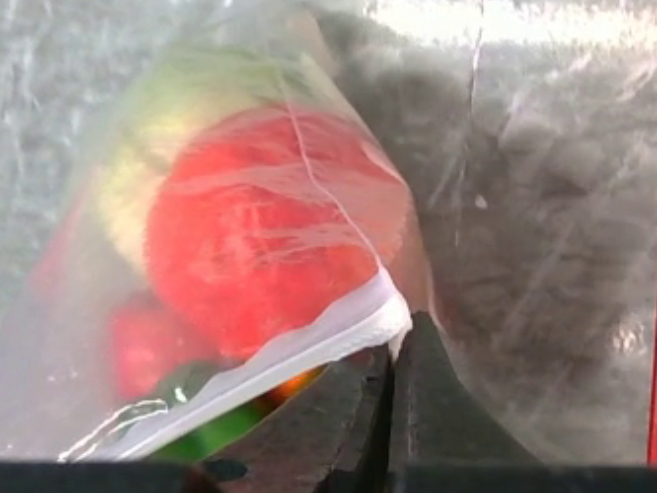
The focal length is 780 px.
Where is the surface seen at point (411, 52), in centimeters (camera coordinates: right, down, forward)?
(3.4, -7.9, 31.1)

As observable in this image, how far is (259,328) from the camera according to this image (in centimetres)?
20.8

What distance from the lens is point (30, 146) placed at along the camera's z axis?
0.451 m

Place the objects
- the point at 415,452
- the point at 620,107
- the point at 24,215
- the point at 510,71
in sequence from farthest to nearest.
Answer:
the point at 24,215 > the point at 510,71 > the point at 620,107 > the point at 415,452

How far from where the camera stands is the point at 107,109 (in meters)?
0.411

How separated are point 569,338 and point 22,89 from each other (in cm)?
32.5

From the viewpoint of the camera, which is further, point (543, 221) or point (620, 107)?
point (543, 221)

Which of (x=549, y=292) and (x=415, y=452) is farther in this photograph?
(x=549, y=292)

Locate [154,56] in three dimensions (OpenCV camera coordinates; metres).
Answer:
(-0.083, -0.093, 0.388)

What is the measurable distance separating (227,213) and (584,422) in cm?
16.3

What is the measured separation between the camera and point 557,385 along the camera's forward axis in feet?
0.980

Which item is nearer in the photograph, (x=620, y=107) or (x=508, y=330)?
(x=620, y=107)

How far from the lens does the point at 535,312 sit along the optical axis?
29.9cm

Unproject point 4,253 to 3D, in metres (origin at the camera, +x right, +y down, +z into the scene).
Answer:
(-0.187, 0.004, 0.479)

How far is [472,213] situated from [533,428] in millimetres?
91

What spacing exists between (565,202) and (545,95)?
4.1 cm

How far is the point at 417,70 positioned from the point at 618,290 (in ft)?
0.387

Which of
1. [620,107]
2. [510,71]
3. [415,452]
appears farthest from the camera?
[510,71]

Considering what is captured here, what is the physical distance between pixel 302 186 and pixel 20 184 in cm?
28.0

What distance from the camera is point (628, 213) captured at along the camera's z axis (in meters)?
0.273

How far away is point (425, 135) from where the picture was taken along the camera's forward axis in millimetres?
314

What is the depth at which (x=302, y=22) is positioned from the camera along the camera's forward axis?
33.4cm

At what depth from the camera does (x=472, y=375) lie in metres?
0.320
